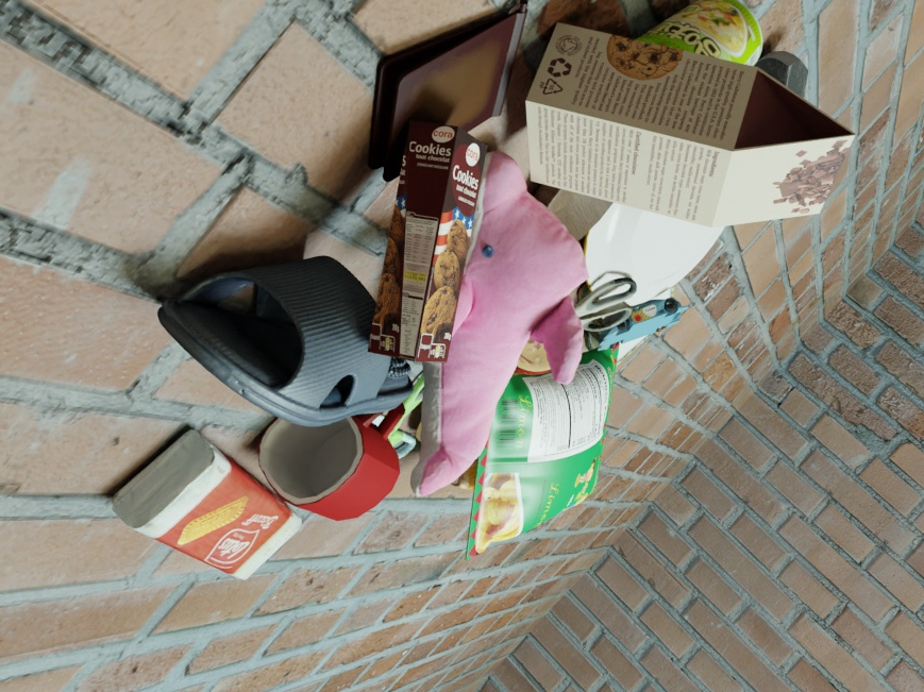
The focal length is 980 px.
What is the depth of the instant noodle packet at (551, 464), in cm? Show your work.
Opposite edges: (613, 350), (469, 555)
Real size ≈ 27.3 cm
Size in pixels = √((613 − 469)² + (555 − 350)²) = 251 px
Depth = focal length × real size / size in pixels = 980 × 27.3 / 251 = 106.6 cm
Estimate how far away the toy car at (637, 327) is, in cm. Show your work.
Opposite edges: (599, 343), (688, 307)
Real size ≈ 10.7 cm
Size in pixels = √((688 − 599)² + (343 − 307)²) = 96 px
Depth = focal length × real size / size in pixels = 980 × 10.7 / 96 = 109.2 cm
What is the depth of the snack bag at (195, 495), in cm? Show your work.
Opposite edges: (144, 466), (262, 564)
Real size ≈ 12.0 cm
Size in pixels = √((262 − 144)² + (564 − 466)²) = 153 px
Depth = focal length × real size / size in pixels = 980 × 12.0 / 153 = 76.9 cm
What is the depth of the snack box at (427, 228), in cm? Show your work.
Opposite edges: (450, 125), (408, 360)
Real size ≈ 14.8 cm
Size in pixels = √((450 − 408)² + (360 − 125)²) = 239 px
Depth = focal length × real size / size in pixels = 980 × 14.8 / 239 = 60.7 cm
